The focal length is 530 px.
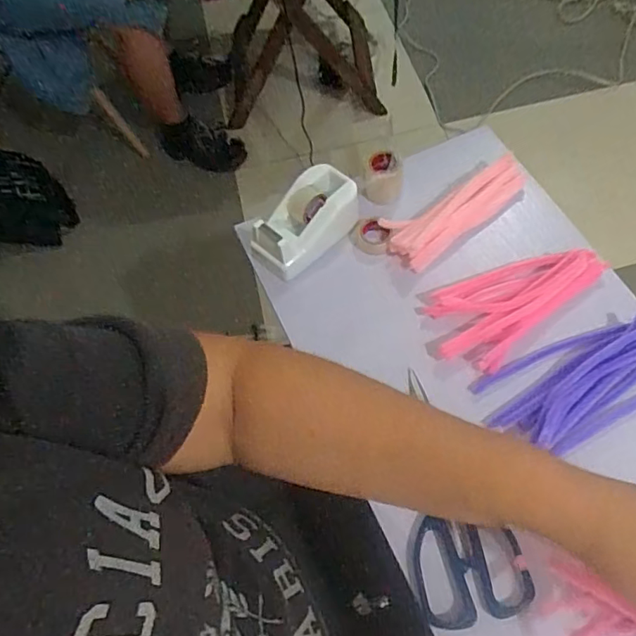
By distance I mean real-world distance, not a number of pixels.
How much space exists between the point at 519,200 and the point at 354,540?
1.179ft

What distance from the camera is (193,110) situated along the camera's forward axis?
151.0cm

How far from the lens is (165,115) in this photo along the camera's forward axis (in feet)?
4.763

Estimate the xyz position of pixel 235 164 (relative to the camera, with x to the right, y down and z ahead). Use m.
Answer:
(-0.206, -0.389, 1.412)

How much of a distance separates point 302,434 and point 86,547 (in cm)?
12.1

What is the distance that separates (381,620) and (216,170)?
121.1 cm

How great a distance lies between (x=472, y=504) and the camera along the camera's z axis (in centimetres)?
27.3

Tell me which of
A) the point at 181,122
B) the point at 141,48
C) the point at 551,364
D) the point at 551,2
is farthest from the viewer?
the point at 551,2

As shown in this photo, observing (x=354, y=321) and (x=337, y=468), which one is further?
(x=354, y=321)

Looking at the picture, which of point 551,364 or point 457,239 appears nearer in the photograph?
point 551,364

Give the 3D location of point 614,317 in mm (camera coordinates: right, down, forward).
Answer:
(250, 0, 427)

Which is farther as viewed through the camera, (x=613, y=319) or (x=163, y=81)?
(x=163, y=81)

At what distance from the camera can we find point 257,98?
1.423 meters

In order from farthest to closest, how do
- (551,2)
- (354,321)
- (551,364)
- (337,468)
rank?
(551,2)
(354,321)
(551,364)
(337,468)

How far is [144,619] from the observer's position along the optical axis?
9.52 inches

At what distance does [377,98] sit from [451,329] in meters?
1.279

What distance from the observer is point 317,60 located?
1596 millimetres

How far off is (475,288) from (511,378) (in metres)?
0.082

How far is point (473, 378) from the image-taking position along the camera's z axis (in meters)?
0.416

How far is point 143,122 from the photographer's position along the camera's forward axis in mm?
1441

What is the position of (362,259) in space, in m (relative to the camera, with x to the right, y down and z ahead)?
(0.041, -0.051, 0.478)

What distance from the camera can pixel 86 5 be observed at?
1.201m

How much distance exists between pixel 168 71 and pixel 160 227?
374 mm
